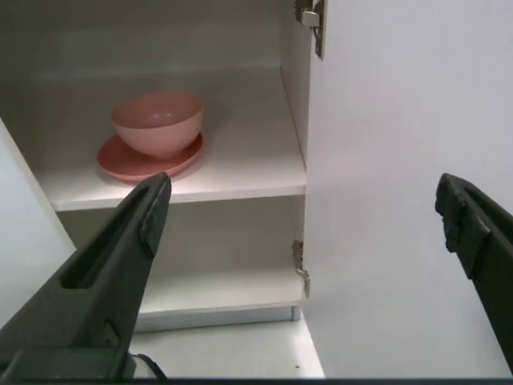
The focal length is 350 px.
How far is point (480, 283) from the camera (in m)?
0.097
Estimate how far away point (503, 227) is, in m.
0.093
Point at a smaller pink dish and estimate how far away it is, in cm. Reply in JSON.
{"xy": [129, 166], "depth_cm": 52.1}
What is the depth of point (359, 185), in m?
0.321
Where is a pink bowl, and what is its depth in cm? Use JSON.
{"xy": [139, 119], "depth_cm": 57.9}
